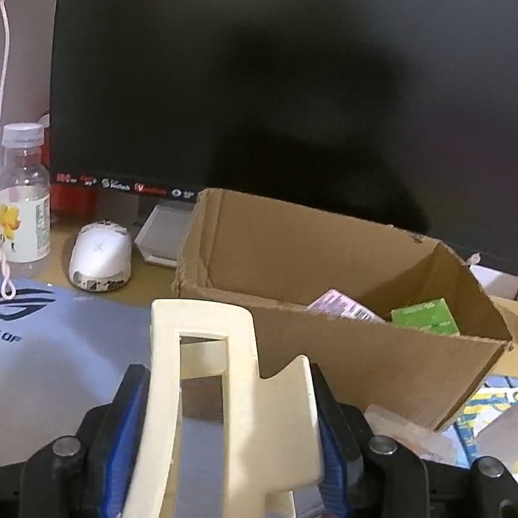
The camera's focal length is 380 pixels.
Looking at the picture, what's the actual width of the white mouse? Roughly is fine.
6 cm

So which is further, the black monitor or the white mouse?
the white mouse

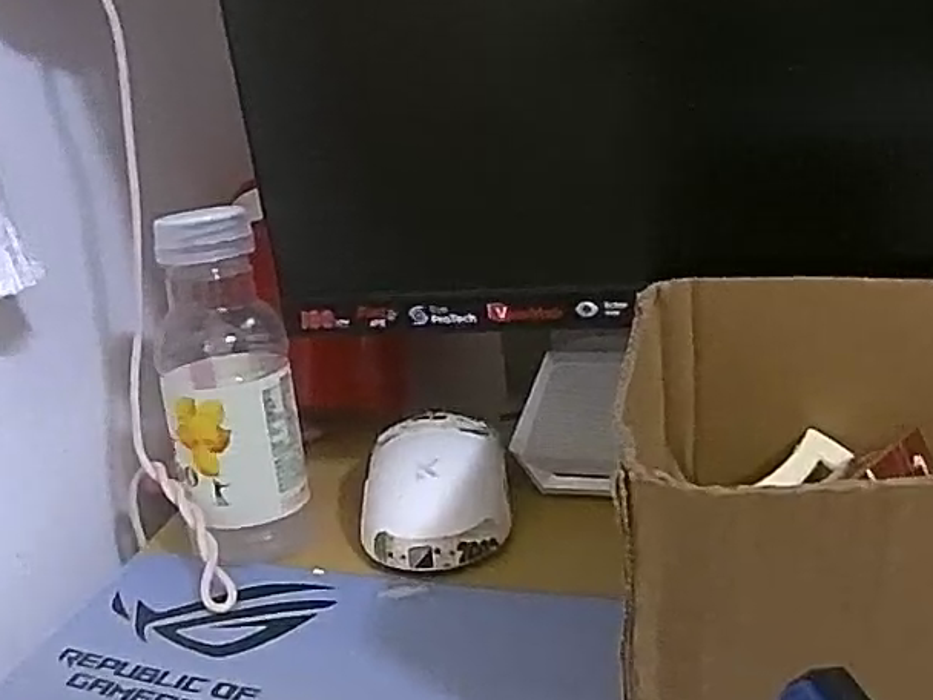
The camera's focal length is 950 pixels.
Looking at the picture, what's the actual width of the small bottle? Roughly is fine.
5 cm

